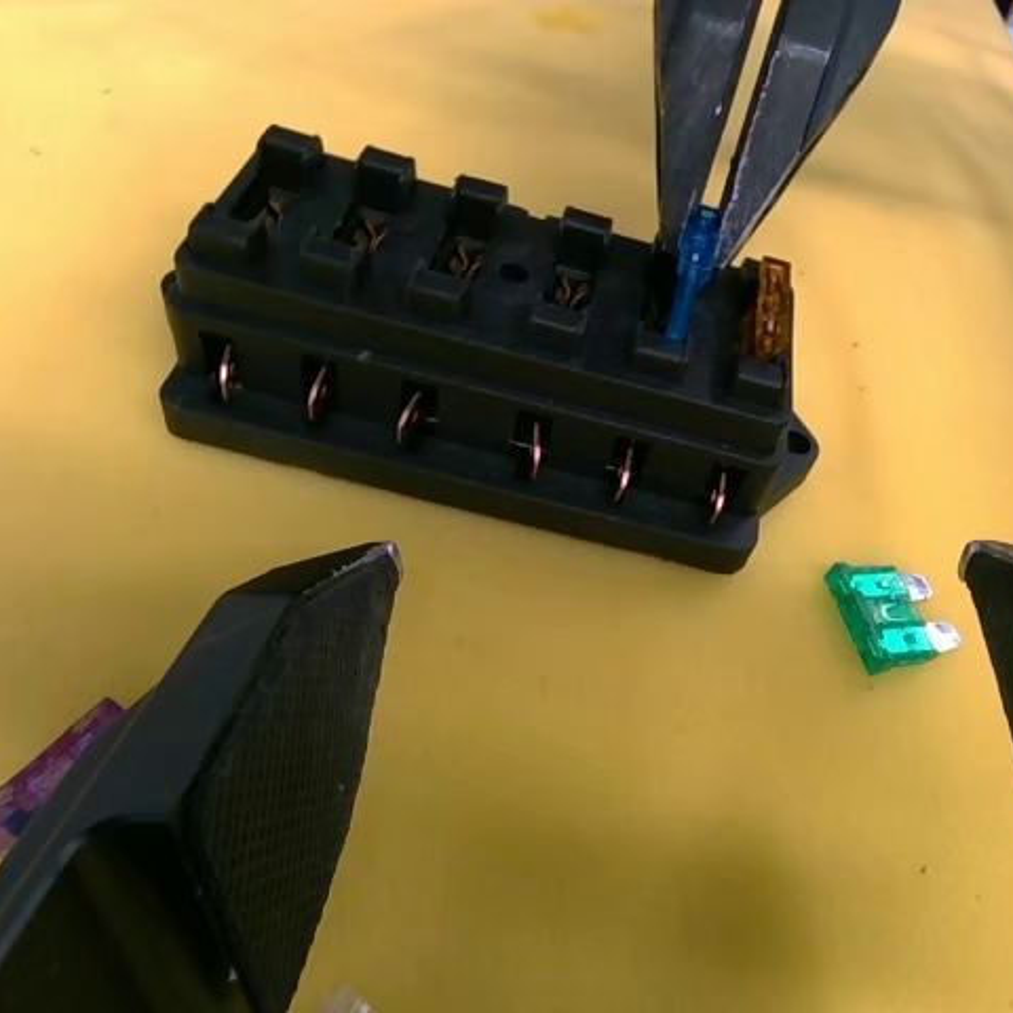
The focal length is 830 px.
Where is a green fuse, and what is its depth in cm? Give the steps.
Location: (872, 596)
Edges: (872, 566), (917, 664)
Size in pixels = sqrt((917 - 872)**2 + (664 - 566)**2) = 108 px
True size ~ 1.7 cm
Depth = focal length * true size / size in pixels = 830 * 1.7 / 108 = 13.1 cm
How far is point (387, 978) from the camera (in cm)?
8.6
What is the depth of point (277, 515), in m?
0.122
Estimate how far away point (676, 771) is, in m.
0.108
